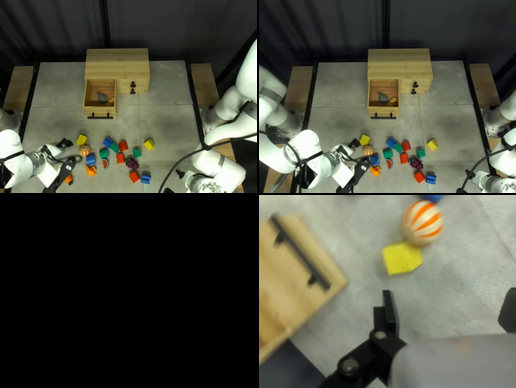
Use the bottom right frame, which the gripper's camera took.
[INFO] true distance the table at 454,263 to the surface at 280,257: 10 inches
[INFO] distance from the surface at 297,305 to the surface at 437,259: 8 inches
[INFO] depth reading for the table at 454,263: 11 inches
